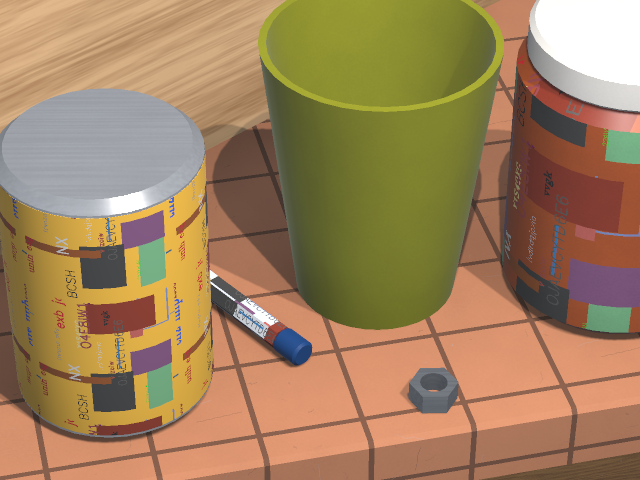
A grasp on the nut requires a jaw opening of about 1.8 centimetres.
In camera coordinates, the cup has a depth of 72.1 centimetres.
